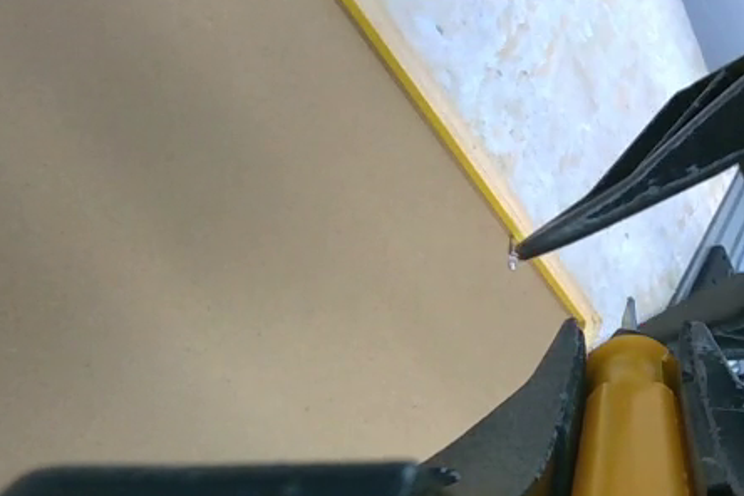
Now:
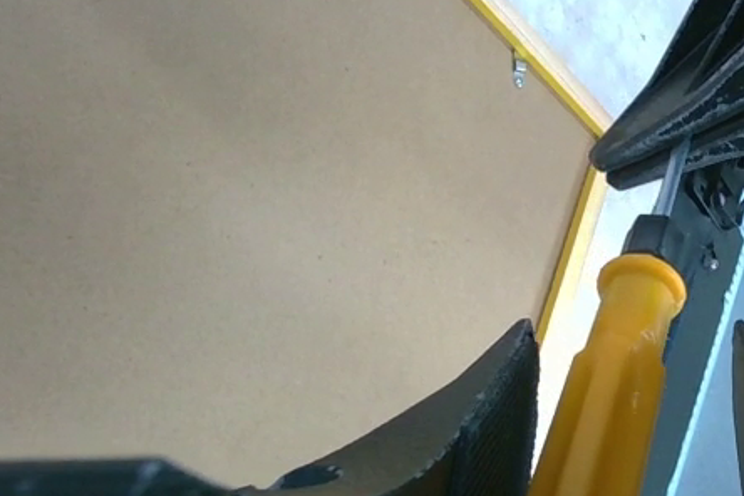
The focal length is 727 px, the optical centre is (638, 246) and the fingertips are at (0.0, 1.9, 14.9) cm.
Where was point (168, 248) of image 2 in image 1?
[171, 386]
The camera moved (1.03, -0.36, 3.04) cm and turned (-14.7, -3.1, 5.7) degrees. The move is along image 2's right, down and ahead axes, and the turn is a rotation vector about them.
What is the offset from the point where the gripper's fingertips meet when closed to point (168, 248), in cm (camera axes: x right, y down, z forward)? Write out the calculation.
Same point in image 1: (171, 386)
Lens distortion: small
With the camera's turn undone = (171, 386) rotated by (14.7, 3.1, -5.7) degrees = (241, 238)
Shift in x = 241 - 168 = 73 px
Pixels from centre = 241 - 638 = -397 px
Depth = (focal length * move right - pixels from centre * move ahead) / shift = (727 * 1.03 - (-397) * 3.04) / 73 = (748.81 - (-1206.88)) / 73 = 1955.69 / 73 = 26.8 cm
Right of the camera ≈ -17.6 cm
Down from the camera ≈ 0.1 cm
From the fingertips = (right, down, depth) - fingertips = (-17.6, 0.1, 26.8) - (0.0, 1.9, 14.9) = (-17.6, -1.8, 11.9) cm
Is that point where the fingertips would close? no
